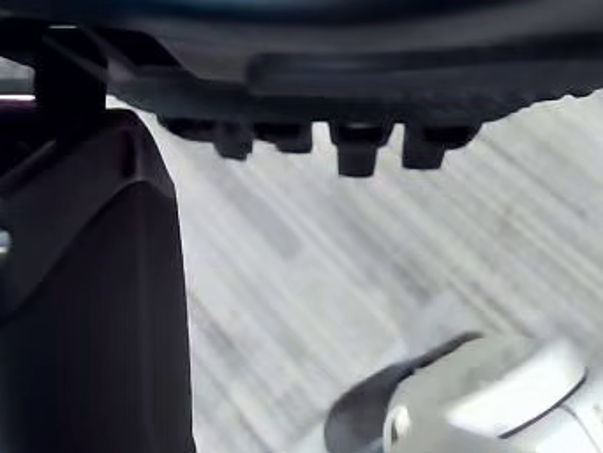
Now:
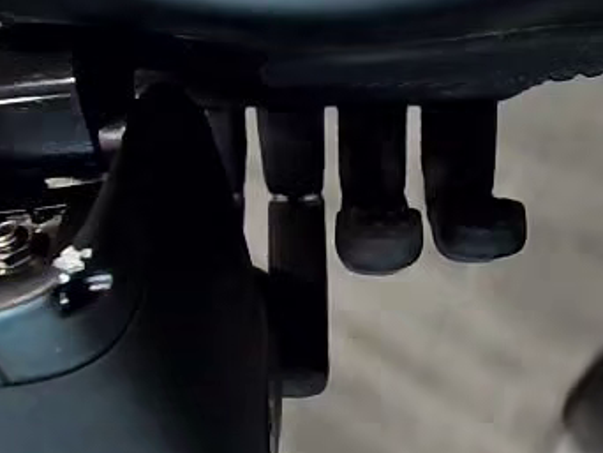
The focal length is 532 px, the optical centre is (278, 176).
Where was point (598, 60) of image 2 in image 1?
on the gripper
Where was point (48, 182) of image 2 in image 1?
moved
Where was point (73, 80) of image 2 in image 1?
moved
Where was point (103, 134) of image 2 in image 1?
moved
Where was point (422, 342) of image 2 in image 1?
hidden
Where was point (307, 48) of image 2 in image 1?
on the gripper
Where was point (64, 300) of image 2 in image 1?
on the gripper
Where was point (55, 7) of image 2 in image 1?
on the gripper
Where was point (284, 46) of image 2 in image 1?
on the gripper
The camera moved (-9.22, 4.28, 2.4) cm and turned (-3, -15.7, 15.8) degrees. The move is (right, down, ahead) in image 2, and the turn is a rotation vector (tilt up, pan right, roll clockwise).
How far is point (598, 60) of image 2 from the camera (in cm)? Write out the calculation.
Same point in image 1: it moves with the camera, so can't triangulate
Depth by eye ≈ 7.2 cm
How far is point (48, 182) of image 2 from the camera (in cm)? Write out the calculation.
Same point in image 1: it moved, so can't triangulate
Depth by eye ≈ 6.1 cm
